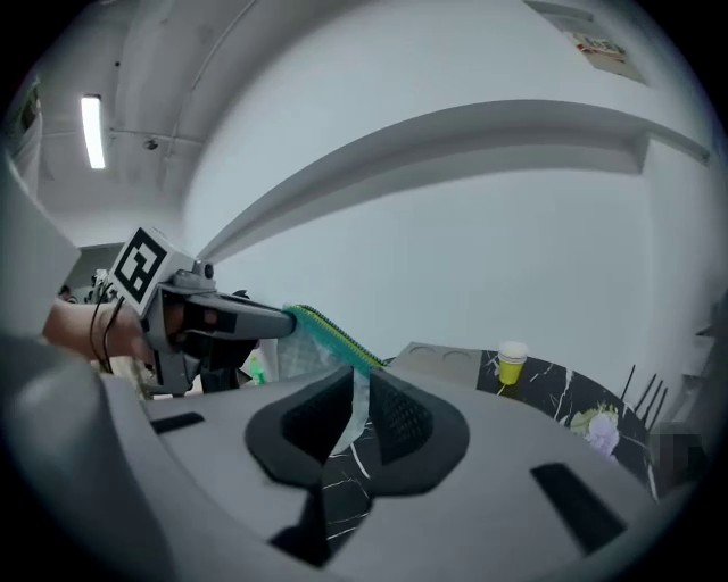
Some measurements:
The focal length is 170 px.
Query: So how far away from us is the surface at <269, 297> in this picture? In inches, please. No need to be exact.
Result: 42 in
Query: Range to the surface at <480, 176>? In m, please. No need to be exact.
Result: 0.45 m
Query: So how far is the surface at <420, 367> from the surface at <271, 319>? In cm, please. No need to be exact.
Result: 42 cm
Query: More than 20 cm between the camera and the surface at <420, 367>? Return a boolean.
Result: true
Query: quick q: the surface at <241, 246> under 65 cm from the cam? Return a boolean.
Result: false
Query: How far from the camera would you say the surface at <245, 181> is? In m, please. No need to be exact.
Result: 0.83 m
